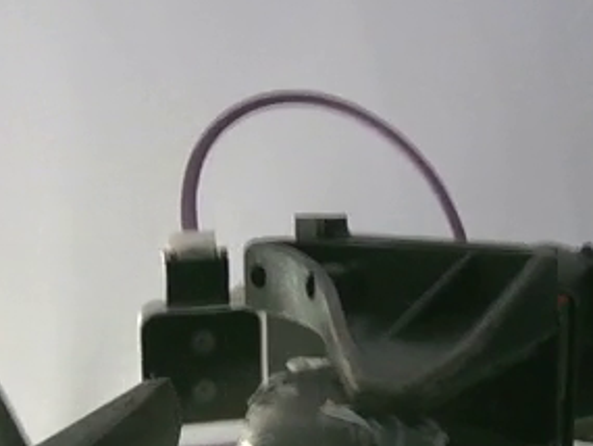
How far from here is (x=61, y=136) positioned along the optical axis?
83.3 centimetres

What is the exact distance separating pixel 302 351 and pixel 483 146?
54.2 centimetres

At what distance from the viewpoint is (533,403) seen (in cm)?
19.4

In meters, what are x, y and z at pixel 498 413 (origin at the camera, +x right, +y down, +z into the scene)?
(0.047, 0.044, 0.182)

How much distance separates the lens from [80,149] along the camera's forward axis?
83.6cm

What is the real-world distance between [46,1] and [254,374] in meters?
0.584

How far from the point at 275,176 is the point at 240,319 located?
0.520m

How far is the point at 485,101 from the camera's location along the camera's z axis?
28.79 inches

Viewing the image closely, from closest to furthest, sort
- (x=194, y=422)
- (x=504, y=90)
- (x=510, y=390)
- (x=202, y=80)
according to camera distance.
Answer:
(x=510, y=390) < (x=194, y=422) < (x=504, y=90) < (x=202, y=80)

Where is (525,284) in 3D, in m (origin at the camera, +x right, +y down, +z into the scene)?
(0.060, 0.016, 0.206)

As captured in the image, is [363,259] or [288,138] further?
[288,138]

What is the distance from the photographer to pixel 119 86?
80.0 centimetres

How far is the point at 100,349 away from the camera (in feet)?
3.059

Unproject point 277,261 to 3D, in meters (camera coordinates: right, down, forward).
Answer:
(-0.005, 0.012, 0.250)

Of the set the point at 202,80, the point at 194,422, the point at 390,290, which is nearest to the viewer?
the point at 390,290

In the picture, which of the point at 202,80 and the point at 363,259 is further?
the point at 202,80

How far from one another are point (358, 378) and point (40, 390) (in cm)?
88.1

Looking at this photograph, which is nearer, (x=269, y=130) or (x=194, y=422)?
(x=194, y=422)

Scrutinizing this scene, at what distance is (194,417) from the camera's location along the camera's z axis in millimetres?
290

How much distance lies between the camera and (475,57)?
719 millimetres

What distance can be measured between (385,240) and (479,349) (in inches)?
2.80

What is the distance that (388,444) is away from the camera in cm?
14.9

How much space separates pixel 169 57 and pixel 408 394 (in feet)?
2.162
